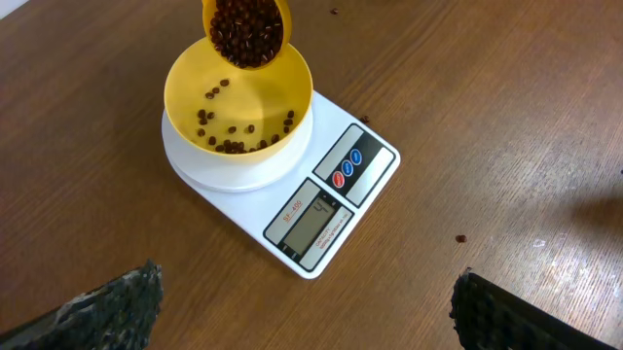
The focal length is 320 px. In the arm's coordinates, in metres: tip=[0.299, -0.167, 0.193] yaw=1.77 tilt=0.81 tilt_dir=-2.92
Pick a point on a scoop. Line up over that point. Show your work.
Scoop: at (247, 28)
Where the gripper would land: (314, 289)
Gap right in the picture ≈ -0.045 m
Gap up in the picture ≈ 0.165 m
Picture right, in the arm's axes = (cos(yaw), sin(yaw)) = (cos(1.77), sin(1.77)) = (-0.198, 0.980)
Picture up, in the arm's axes = (-sin(yaw), cos(yaw)) = (-0.980, -0.198)
Move = gap right × picture right + gap up × picture up = -0.045 × (-0.198, 0.980) + 0.165 × (-0.980, -0.198) = (-0.153, -0.077) m
Goal = tip + move = (0.299, -0.167) + (-0.153, -0.077) = (0.146, -0.244) m
Distance to move = √((-0.153)² + (-0.077)²) = 0.171 m
Lined up before moving (within 0.02 m)? 0.171 ≥ 0.02, so no
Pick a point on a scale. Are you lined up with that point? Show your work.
Scale: at (326, 210)
Where the gripper would land: (314, 289)
Gap right in the picture ≈ 0.011 m
Gap up in the picture ≈ 0.069 m
Picture right, in the arm's axes = (cos(yaw), sin(yaw)) = (cos(1.77), sin(1.77)) = (-0.198, 0.980)
Picture up, in the arm's axes = (-sin(yaw), cos(yaw)) = (-0.980, -0.198)
Move = gap right × picture right + gap up × picture up = 0.011 × (-0.198, 0.980) + 0.069 × (-0.980, -0.198) = (-0.070, -0.003) m
Goal = tip + move = (0.299, -0.167) + (-0.070, -0.003) = (0.229, -0.170) m
Distance to move = √((-0.070)² + (-0.003)²) = 0.070 m
Lined up (within 0.02 m)? 0.070 ≥ 0.02, so no
